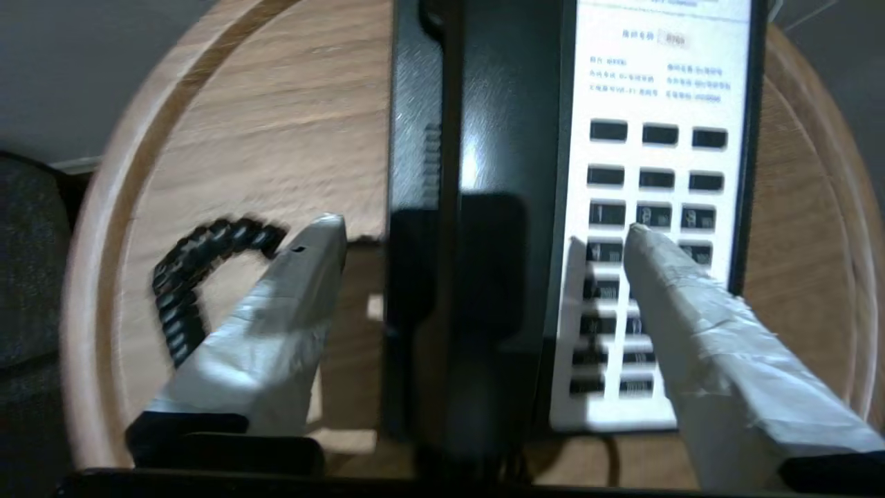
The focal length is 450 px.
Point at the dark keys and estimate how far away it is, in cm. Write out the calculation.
Location: (650, 180)
Edge pixels: (639, 179), (673, 179)
Apparent span = 673 − 639 = 34 px
Real span ≈ 1.5 cm
Distance = focal length × real span ÷ apparent span = 450 × 1.5 ÷ 34 = 19.9 cm
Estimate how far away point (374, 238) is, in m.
0.218
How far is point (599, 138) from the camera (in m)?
0.180
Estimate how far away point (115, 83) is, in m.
0.489
